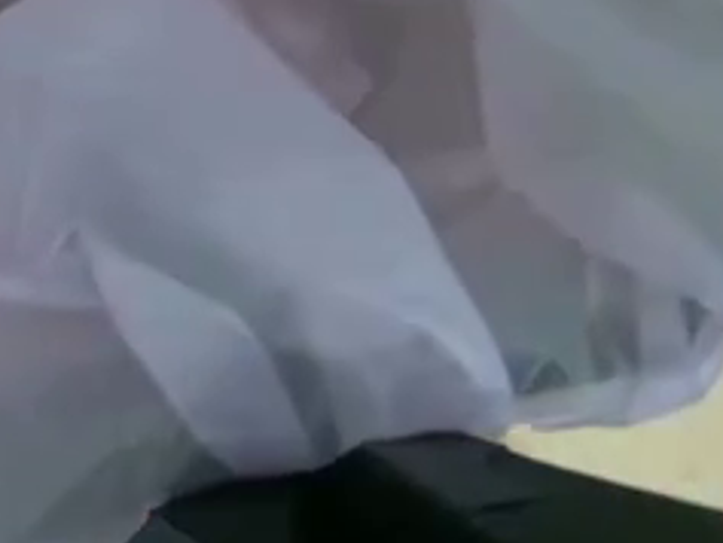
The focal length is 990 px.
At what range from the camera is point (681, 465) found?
35.1 cm

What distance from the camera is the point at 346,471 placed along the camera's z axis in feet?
0.274

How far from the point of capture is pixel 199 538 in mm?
71

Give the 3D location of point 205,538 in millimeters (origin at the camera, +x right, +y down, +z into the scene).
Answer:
(-11, 19, 71)

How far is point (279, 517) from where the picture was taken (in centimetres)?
7.8

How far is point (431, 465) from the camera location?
3.21 inches

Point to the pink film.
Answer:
[236, 398]

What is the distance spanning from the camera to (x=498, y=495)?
0.072 m

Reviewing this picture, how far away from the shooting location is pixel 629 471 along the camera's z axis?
1.139 feet

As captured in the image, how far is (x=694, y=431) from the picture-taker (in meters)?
0.350

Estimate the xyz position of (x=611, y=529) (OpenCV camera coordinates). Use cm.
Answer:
(1.5, 1.6, 6.4)
